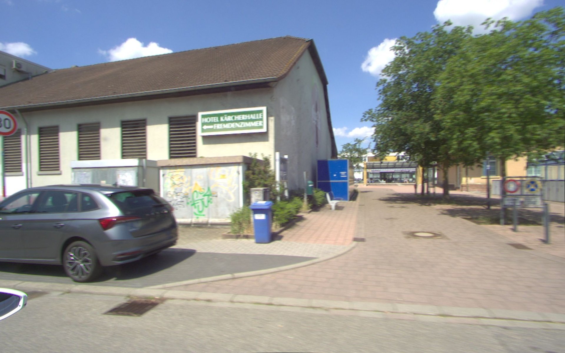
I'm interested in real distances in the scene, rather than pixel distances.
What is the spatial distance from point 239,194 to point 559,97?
29.5ft

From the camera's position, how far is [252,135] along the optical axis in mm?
11117

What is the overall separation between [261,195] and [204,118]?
17.9 ft

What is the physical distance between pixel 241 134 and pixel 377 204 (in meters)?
9.44

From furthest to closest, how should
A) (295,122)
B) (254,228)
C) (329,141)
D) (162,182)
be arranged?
(329,141) > (295,122) > (162,182) > (254,228)

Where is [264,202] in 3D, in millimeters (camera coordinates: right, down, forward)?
(-432, 462, 6763)

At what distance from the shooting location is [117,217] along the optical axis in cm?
442

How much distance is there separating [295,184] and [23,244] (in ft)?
35.1

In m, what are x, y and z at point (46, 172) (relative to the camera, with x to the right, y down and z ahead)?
(-11.33, -0.44, 13.84)

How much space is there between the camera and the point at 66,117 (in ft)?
44.4

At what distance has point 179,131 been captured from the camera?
12.2 m

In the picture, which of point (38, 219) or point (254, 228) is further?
point (254, 228)

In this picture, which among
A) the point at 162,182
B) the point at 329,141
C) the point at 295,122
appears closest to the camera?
the point at 162,182

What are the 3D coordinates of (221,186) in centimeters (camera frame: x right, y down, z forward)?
(-191, 14, 902)

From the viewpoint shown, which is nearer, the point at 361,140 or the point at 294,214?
the point at 294,214

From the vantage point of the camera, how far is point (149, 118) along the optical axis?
1234cm

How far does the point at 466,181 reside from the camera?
31.3 m

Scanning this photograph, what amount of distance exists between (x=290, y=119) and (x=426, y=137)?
657 cm

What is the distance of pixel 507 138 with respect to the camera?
9.54m

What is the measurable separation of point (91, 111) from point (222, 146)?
6.76 metres

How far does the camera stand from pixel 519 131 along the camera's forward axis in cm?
894

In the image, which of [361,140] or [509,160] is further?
[361,140]

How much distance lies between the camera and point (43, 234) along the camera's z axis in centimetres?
462
